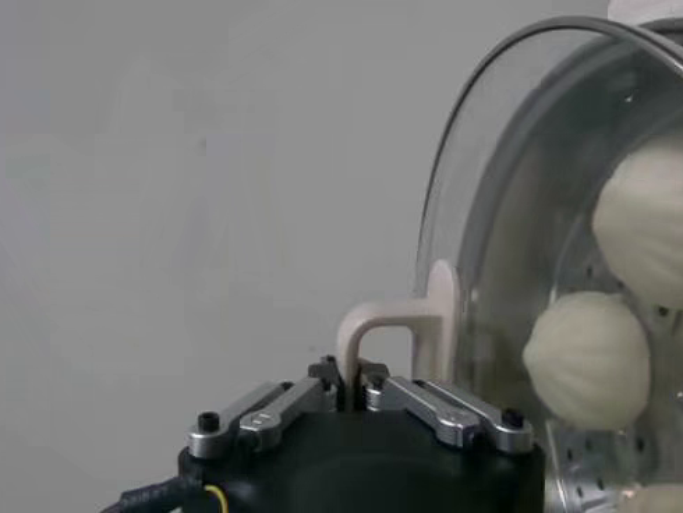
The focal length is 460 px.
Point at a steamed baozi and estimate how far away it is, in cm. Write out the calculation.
Location: (587, 360)
Endpoints: (586, 292), (586, 428)
Size in the image = 428 - 292 = 136 px
Real size ≈ 7.5 cm
Depth = focal length · real size / size in the image = 460 · 7.5 / 136 = 25.4 cm
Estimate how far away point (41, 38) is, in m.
0.51
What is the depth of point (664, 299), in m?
0.20
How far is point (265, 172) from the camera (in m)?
0.52
